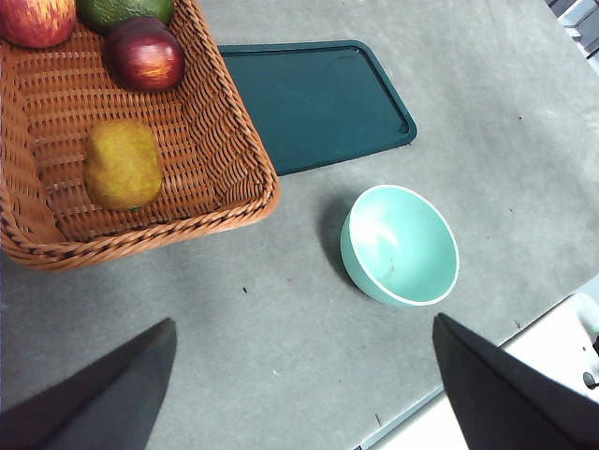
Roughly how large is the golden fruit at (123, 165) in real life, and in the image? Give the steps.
Physical size ≈ 7.0 cm
Edges: (123, 119), (123, 209)
Size in the image = 209 − 119 = 90 px
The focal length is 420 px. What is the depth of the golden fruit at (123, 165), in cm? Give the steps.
Distance = focal length × physical size / size in the image = 420 × 7.0 / 90 = 32.7 cm
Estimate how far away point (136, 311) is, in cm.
32.3
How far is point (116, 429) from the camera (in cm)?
9.1
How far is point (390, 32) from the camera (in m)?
0.63
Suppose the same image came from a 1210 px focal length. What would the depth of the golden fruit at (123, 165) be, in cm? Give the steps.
Distance = focal length × physical size / size in the image = 1210 × 7.0 / 90 = 94.1 cm
